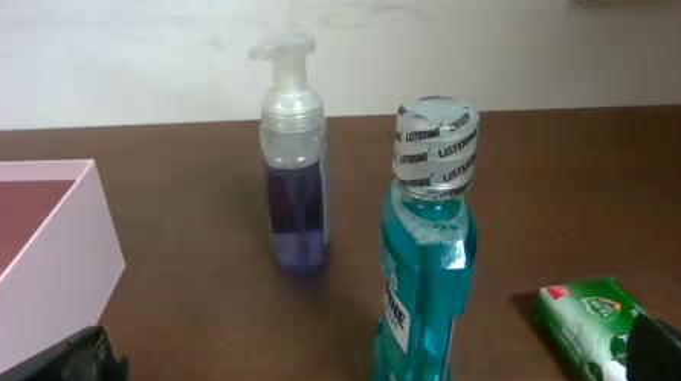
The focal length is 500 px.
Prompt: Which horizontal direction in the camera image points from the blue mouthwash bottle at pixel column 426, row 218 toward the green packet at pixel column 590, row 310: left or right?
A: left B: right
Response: B

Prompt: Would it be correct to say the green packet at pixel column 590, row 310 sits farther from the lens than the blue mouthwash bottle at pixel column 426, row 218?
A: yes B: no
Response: A

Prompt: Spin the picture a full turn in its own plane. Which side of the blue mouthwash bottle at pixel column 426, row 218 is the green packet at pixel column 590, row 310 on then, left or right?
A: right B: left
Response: A

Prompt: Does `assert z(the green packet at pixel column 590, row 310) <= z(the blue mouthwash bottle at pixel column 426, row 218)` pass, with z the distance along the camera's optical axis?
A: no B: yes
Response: A

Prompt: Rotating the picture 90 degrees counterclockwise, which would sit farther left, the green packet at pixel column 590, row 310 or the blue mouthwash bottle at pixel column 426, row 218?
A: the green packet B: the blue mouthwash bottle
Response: B

